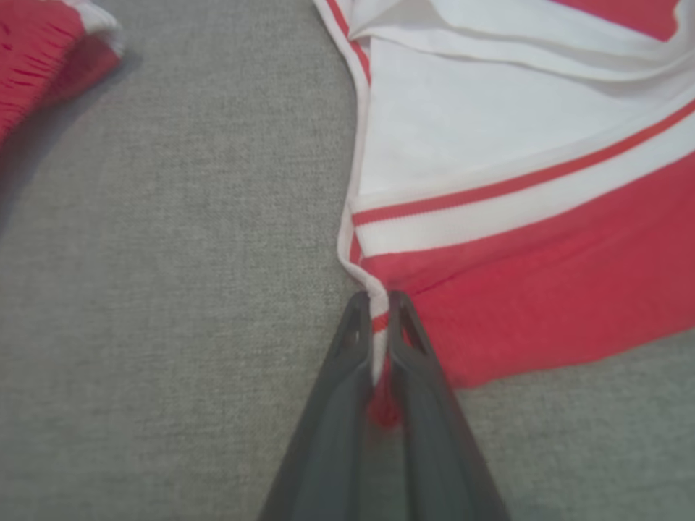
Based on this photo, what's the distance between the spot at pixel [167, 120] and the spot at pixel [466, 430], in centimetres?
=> The actual distance between the spot at pixel [167, 120] and the spot at pixel [466, 430] is close to 13.0 cm.
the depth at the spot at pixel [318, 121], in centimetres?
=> The spot at pixel [318, 121] appears at a camera distance of 12.2 cm.
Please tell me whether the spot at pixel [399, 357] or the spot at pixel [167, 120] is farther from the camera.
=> Looking at the spot at pixel [399, 357] and the spot at pixel [167, 120], the one further back is the spot at pixel [167, 120].
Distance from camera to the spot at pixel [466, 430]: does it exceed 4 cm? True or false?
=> True.
